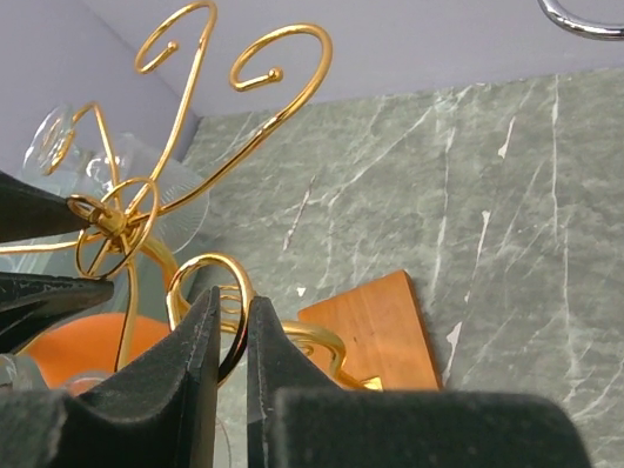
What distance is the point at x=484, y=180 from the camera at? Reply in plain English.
Measured from the camera, the point at x=484, y=180 is 52.4 centimeters away.
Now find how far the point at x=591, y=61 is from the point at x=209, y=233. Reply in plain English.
The Euclidean distance from the point at x=209, y=233 to the point at x=591, y=61 measures 47.9 centimeters.
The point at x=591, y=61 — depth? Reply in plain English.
The point at x=591, y=61 is at a depth of 51.8 centimeters.
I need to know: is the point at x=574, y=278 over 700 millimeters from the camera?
no
